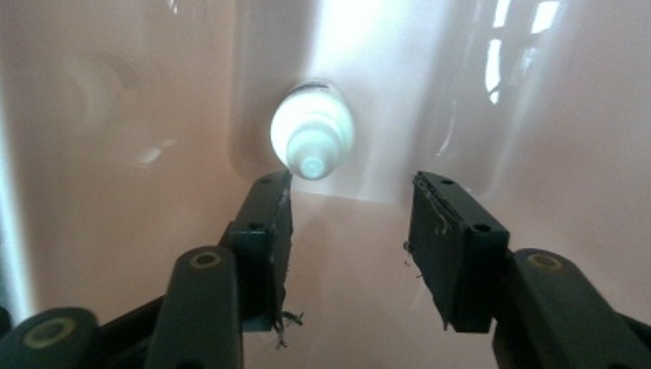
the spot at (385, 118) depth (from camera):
6.7in
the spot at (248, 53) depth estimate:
6.3in
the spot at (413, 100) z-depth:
6.6in
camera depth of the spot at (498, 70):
6.4in
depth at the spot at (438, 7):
6.0in
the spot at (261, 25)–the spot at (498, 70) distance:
4.2in
